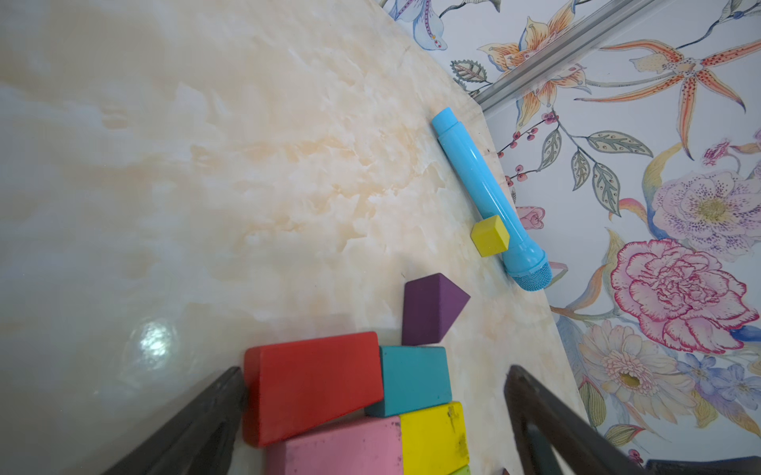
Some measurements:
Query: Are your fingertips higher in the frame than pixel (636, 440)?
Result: Yes
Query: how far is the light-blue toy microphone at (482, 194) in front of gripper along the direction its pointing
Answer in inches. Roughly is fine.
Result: 9 in
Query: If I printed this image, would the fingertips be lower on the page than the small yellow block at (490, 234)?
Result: Yes
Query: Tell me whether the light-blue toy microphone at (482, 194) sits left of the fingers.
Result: No
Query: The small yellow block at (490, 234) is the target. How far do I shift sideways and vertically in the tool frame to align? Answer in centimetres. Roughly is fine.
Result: 12 cm right, 5 cm down
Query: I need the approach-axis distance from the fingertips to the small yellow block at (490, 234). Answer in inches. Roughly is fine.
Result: 8 in
